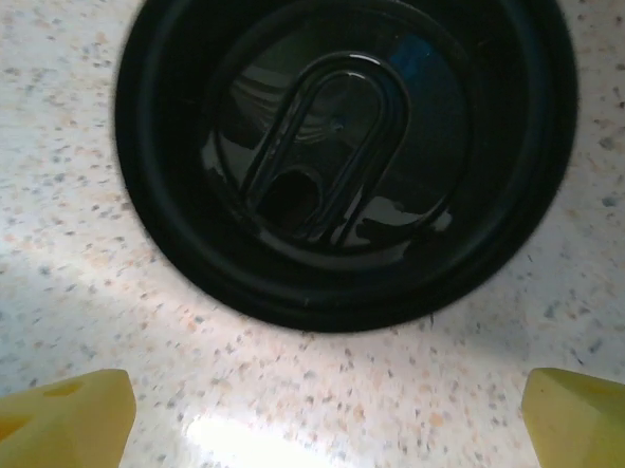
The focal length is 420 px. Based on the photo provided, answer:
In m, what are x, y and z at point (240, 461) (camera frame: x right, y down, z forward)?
(-0.024, 0.077, 0.139)

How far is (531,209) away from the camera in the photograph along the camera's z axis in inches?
2.86

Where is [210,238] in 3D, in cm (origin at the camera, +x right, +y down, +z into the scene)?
(-2.0, 0.1, 8.2)

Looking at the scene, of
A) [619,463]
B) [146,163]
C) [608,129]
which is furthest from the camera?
[608,129]

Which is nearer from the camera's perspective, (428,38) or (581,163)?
(428,38)

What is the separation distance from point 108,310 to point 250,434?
0.220 feet

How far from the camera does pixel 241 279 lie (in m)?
0.080

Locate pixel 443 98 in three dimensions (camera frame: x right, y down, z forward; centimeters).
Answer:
(2.9, -3.0, 9.1)

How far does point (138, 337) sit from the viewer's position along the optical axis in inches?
5.79

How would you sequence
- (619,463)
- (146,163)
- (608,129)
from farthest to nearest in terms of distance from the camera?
1. (608,129)
2. (146,163)
3. (619,463)

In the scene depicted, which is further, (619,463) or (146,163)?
(146,163)

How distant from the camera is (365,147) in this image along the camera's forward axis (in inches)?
3.68

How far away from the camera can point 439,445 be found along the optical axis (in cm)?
12.8

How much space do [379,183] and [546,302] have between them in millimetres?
71

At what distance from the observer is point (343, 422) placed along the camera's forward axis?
13.3cm

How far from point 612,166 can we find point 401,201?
0.248 ft

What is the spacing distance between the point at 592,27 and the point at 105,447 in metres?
0.169

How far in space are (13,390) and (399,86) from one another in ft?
0.569

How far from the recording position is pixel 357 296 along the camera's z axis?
77 mm

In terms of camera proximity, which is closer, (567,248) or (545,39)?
(545,39)

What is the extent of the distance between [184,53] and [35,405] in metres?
0.075

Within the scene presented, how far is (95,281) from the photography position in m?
0.151

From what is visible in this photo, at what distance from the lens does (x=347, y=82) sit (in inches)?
3.74
